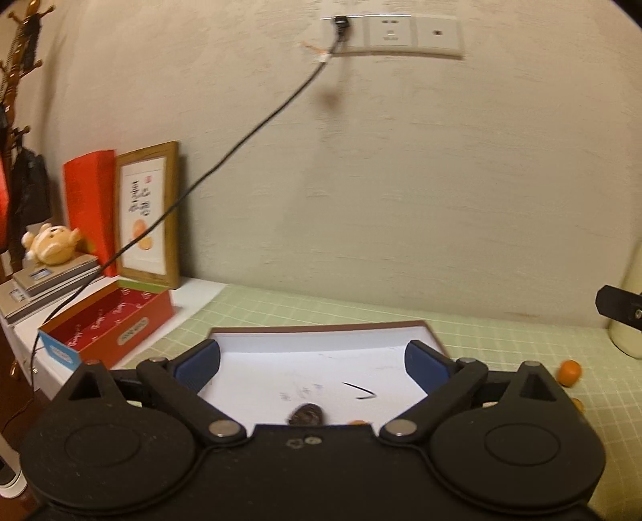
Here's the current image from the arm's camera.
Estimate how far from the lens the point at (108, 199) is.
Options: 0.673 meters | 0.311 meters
0.673 meters

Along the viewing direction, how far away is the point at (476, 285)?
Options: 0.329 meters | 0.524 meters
0.524 meters

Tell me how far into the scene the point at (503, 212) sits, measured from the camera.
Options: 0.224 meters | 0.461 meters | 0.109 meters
0.461 meters

